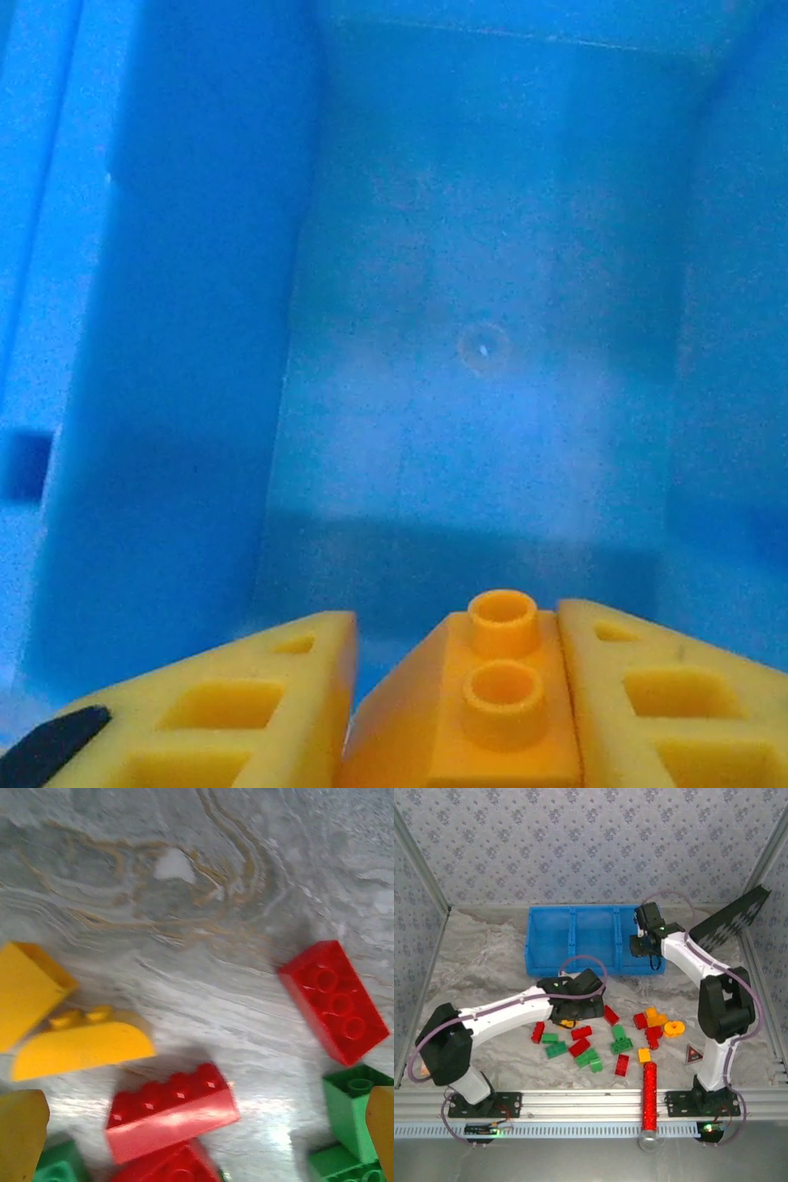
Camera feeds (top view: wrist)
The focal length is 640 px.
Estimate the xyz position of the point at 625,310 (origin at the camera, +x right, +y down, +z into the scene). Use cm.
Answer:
(7.5, -2.7, 20.2)

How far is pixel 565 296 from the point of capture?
0.205 meters

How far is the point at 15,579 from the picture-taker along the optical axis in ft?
0.315

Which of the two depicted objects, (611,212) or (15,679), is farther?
(611,212)

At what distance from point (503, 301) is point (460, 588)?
0.092 m

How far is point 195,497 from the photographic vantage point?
0.148 meters

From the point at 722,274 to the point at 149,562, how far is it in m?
0.161

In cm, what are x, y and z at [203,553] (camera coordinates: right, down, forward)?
(-4.5, 3.8, 15.7)

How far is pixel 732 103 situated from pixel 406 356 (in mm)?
123

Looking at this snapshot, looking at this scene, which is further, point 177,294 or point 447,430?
point 447,430

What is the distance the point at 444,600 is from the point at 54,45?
165 millimetres

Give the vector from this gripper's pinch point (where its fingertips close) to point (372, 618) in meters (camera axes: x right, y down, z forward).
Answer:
(-0.015, 0.033, 0.105)

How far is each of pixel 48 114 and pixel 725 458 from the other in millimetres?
162

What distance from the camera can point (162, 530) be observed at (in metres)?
0.133

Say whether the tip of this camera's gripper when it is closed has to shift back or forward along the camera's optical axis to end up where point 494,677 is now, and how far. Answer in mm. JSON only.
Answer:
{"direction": "back", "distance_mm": 22}

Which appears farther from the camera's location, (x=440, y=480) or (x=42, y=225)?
(x=440, y=480)

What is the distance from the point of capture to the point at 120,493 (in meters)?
0.117

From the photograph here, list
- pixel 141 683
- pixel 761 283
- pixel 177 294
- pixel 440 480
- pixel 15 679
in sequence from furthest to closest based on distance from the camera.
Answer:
pixel 440 480
pixel 761 283
pixel 177 294
pixel 15 679
pixel 141 683

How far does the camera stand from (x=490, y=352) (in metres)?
0.204

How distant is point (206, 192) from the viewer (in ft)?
0.455

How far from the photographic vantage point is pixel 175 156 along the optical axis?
0.405ft

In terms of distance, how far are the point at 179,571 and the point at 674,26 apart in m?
0.214

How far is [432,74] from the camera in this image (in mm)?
216

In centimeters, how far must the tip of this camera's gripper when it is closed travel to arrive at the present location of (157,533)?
6.9

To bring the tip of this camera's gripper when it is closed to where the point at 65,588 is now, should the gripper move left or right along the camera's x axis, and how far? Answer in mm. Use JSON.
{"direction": "left", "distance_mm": 59}

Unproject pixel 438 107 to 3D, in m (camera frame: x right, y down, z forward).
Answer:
(0.015, -0.097, 0.215)

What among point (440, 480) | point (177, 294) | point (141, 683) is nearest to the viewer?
point (141, 683)
